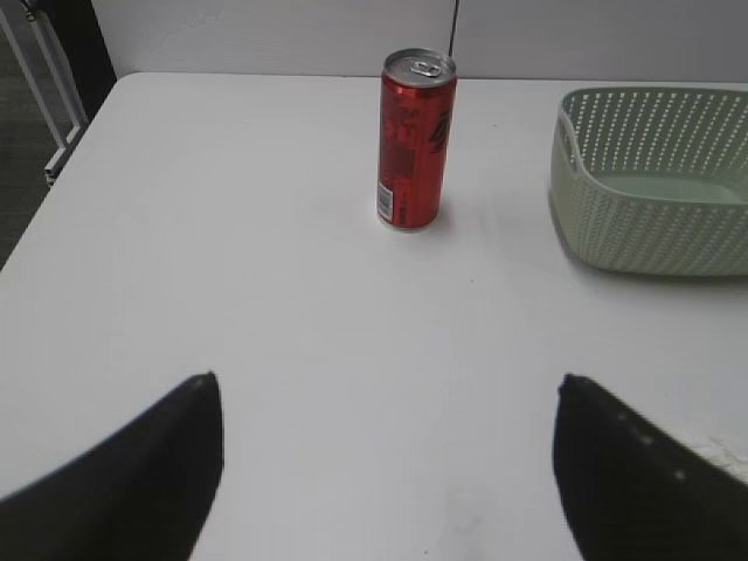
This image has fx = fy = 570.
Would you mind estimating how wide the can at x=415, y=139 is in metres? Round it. 0.05
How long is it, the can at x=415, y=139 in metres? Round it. 0.15
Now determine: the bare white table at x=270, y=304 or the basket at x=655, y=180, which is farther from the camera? basket
